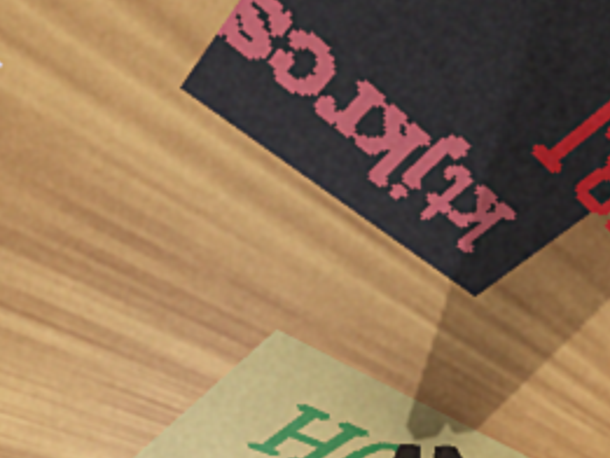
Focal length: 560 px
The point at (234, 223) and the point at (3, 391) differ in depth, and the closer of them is the point at (234, 223).
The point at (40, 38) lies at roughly 73 mm from the camera.
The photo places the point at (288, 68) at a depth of 73 mm.
